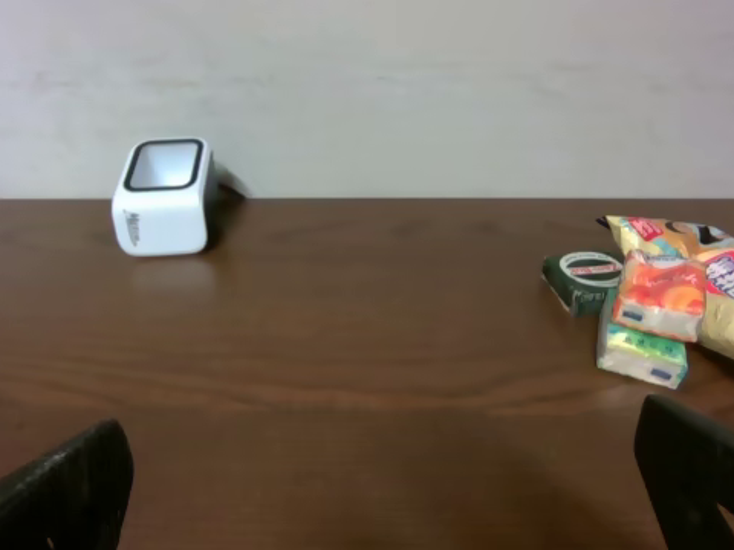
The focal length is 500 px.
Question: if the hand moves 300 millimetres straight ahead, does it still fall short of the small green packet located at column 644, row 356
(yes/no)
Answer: no

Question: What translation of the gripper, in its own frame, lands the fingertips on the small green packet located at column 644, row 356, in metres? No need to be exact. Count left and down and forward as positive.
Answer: (-0.18, 0.12, 0.21)

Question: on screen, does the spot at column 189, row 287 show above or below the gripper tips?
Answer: above

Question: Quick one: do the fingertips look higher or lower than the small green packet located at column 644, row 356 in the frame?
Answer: lower

